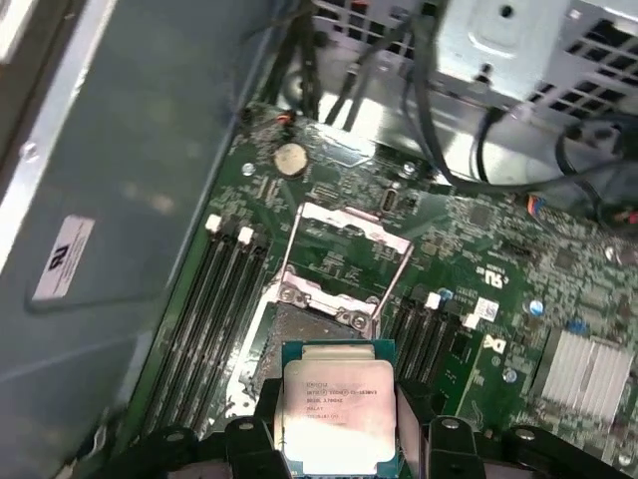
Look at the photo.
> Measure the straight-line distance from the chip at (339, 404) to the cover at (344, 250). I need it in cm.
approximately 11.0 cm
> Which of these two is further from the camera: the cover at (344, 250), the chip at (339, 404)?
the cover
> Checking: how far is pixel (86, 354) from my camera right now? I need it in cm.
approximately 17.8 cm
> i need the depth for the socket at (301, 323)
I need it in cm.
approximately 23.8 cm
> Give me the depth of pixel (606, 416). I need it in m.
approximately 0.227 m
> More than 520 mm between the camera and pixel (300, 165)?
no
